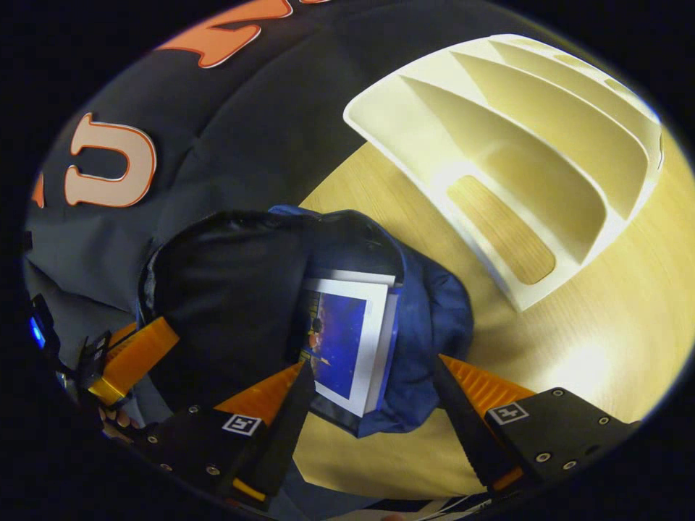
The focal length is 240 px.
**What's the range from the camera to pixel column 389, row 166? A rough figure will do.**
About 15 in from the camera.

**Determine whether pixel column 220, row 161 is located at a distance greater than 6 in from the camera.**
yes

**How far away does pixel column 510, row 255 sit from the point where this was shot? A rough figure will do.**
Its depth is about 9 in.

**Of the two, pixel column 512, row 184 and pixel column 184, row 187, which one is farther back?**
Pixel column 184, row 187, by depth.

